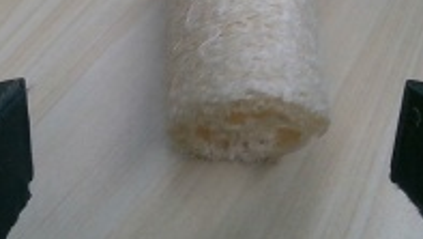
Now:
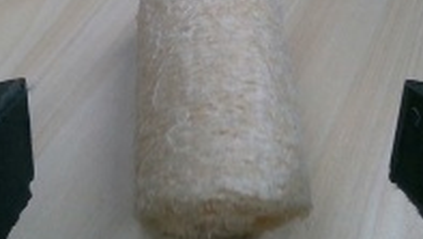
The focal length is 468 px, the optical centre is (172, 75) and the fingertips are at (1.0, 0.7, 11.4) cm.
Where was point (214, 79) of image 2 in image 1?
[244, 1]
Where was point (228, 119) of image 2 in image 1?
[257, 34]
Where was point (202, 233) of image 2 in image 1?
[226, 152]
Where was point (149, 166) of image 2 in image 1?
[181, 78]
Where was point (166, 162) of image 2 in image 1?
[198, 72]
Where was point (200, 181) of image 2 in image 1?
[230, 84]
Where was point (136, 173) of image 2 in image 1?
[168, 89]
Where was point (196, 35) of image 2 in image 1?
out of view
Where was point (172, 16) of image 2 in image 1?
out of view
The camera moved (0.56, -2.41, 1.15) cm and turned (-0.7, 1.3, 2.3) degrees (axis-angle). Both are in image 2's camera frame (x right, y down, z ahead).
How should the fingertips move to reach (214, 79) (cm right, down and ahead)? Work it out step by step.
In image 1: (244, 1)
Lens distortion: small
With the camera's turn undone = (244, 1) rotated by (0.7, -1.3, -2.3) degrees = (230, -7)
Parallax in y = -7 - 79 = -86 px
Pixels from centre = -7 - 75 = -82 px
Depth = (focal length * move down - pixels from centre * move ahead) / parallax = (468 * (-2.41) - (-82) * 1.15) / (-86) = (-1127.88 - (-94.3)) / (-86) = -1033.58 / (-86) = 12.0 cm
Right of the camera = (x - centre x) * depth / focal length = (214 - 172) * 12.0 / 468 = 1.1 cm
Down from the camera = (y - centre y) * depth / focal length = (79 - 75) * 12.0 / 468 = 0.1 cm
From the fingertips = (right, down, depth) - fingertips = (1.1, 0.1, 12.0) - (1.0, 0.7, 11.4) = (0.1, -0.6, 0.6) cm
Is that point where the fingertips would close? maybe
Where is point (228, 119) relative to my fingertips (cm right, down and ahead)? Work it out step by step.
In image 1: (257, 34)
Lens distortion: small
With the camera's turn undone = (257, 34) rotated by (0.7, -1.3, -2.3) degrees = (244, 25)
Parallax in y = 25 - 119 = -94 px
Pixels from centre = 25 - 75 = -50 px
Depth = (focal length * move down - pixels from centre * move ahead) / parallax = (468 * (-2.41) - (-50) * 1.15) / (-94) = (-1127.88 - (-57.5)) / (-94) = -1070.38 / (-94) = 11.4 cm
Right of the camera = (x - centre x) * depth / focal length = (228 - 172) * 11.4 / 468 = 1.4 cm
Down from the camera = (y - centre y) * depth / focal length = (119 - 75) * 11.4 / 468 = 1.1 cm
From the fingertips = (right, down, depth) - fingertips = (1.4, 1.1, 11.4) - (1.0, 0.7, 11.4) = (0.4, 0.4, 0.0) cm
Is that point where the fingertips would close? yes
